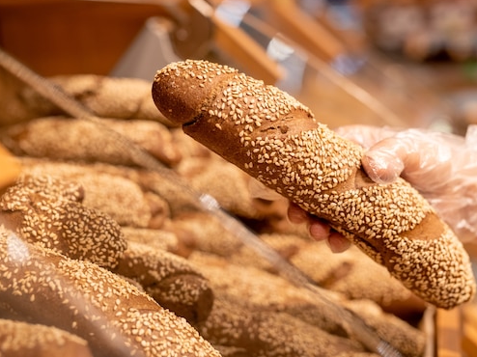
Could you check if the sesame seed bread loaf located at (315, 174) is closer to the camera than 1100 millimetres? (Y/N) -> Y
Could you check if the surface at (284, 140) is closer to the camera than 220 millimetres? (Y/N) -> N
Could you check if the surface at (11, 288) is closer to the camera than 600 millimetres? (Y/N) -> Y
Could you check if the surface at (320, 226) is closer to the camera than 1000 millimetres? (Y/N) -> Y
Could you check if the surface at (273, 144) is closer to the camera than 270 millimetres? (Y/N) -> N
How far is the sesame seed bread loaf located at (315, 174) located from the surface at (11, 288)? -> 180 millimetres
